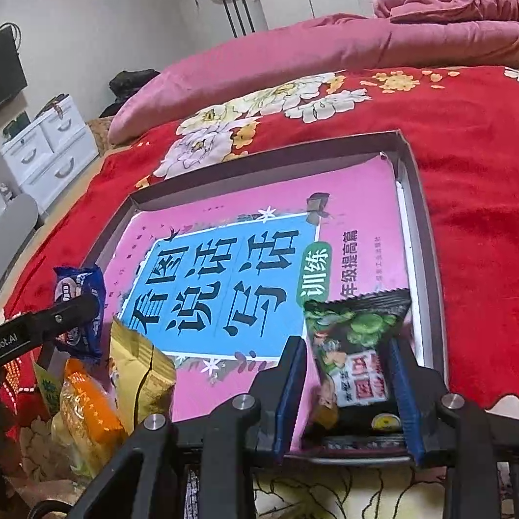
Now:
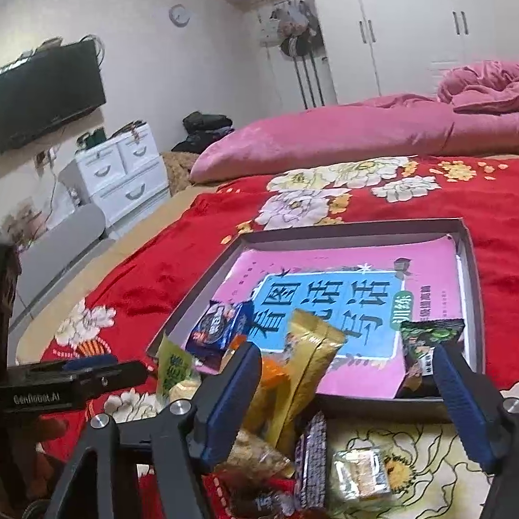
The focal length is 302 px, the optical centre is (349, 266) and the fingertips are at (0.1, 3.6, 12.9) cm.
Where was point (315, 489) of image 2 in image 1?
out of view
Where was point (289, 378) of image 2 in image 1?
[122, 432]
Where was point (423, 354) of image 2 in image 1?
[337, 368]
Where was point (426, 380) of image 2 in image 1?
[345, 414]
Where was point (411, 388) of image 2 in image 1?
[324, 425]
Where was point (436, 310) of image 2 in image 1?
[366, 270]
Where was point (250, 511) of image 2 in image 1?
out of view
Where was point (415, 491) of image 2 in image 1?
out of view
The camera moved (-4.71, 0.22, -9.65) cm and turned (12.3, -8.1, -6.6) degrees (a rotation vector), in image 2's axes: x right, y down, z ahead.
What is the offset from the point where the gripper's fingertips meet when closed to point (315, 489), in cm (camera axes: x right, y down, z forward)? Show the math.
Match in image 1: out of view, so can't triangulate
Depth by eye ≈ 13.5 cm
Right of the camera ≈ -1.9 cm
Down from the camera ≈ 12.5 cm
Offset = (right, down, depth) - fingertips = (-1.9, 12.5, 13.5) - (0.1, 3.6, 12.9) = (-2.0, 8.9, 0.6) cm
Would the fingertips close on that exact spot? no
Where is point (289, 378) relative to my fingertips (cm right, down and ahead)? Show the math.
Match in image 1: (122, 432)
Lens distortion: too large to triangulate
Depth by eye ≈ 17.3 cm
Right of the camera ≈ -3.6 cm
Down from the camera ≈ 6.8 cm
Offset = (right, down, depth) - fingertips = (-3.6, 6.8, 17.3) - (0.1, 3.6, 12.9) = (-3.7, 3.2, 4.4) cm
Would the fingertips close on that exact spot? no
